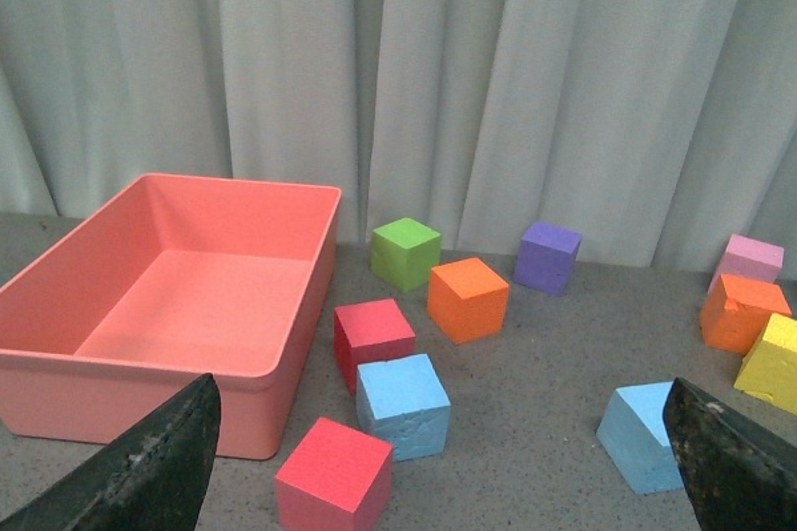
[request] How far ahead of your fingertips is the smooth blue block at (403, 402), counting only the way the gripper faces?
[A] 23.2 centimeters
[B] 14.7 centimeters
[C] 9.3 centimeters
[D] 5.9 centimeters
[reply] A
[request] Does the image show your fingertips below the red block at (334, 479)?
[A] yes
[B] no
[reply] B
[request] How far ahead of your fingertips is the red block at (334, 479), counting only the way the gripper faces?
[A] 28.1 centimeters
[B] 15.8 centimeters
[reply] B
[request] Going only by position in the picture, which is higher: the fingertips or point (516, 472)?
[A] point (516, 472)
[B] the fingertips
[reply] B
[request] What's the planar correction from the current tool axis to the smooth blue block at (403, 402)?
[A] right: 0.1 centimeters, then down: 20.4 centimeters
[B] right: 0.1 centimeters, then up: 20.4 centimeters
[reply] A
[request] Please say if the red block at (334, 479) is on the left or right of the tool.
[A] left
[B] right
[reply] A
